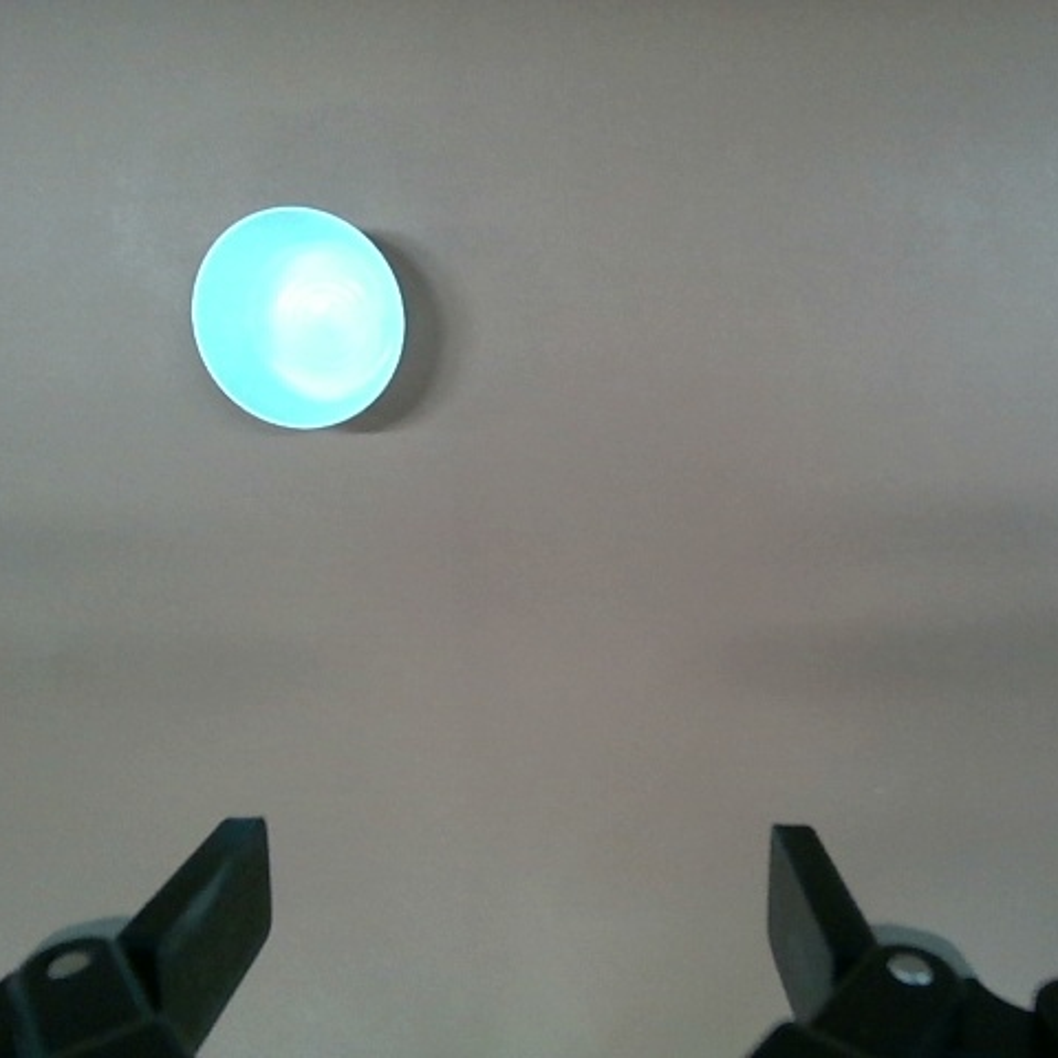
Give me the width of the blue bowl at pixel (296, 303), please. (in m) roughly 0.118 meters
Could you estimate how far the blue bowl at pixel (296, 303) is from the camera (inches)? Roughly 20.0 inches.
